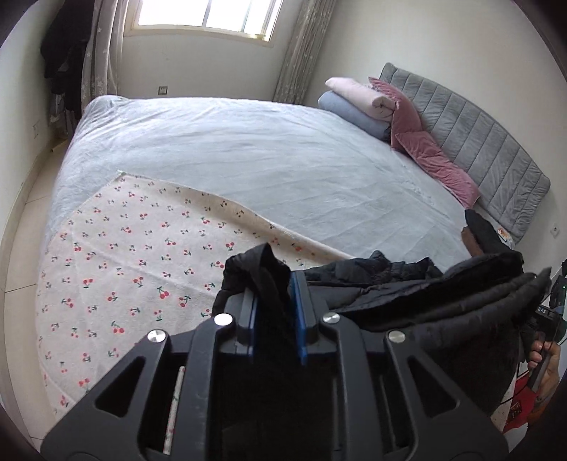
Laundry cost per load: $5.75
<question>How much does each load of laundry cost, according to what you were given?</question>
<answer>Each load of laundry costs $5.75.</answer>
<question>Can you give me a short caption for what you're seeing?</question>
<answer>Dark padded clothing and a floral cloth lie on a bed beneath a bright window.</answer>
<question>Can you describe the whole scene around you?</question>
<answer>I'm looking at a bed with a pale blue-grey cover, a grey padded headboard and some folded or stacked bedding near the head. A white cloth with a small colourful print is spread over one corner, and dark padded clothing lies across the front. Behind the bed are a plain pale wall and a bright window with curtains, and someone's hand shows at the right edge.</answer>
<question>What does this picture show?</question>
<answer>It shows a bed in a bright room, with a light floral-print cloth and dark padded clothing on it, and part of a black gripper at the bottom.</answer>
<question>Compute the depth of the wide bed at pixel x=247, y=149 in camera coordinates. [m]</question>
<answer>0.565</answer>
